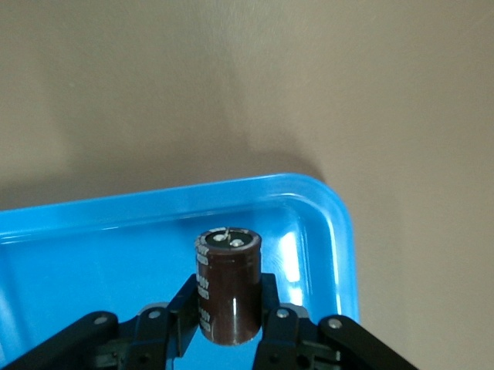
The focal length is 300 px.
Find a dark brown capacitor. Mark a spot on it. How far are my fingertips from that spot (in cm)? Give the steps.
Where the fingertips would meet: pixel (230, 301), depth ≈ 16.4 cm
Dark brown capacitor: pixel (228, 250), depth ≈ 12.3 cm
Forward = object depth - fingertip depth = 12.3 - 16.4 = -4.1 cm
Right of the fingertips ≈ 0.2 cm
Down from the fingertips ≈ -3.7 cm
Straight-line distance = √(forward² + right² + down²) = √((-4.1)² + 0.2² + (-3.7)²) = 5.5 cm
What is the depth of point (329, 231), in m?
0.159
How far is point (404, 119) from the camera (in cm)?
18.0
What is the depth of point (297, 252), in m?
0.190
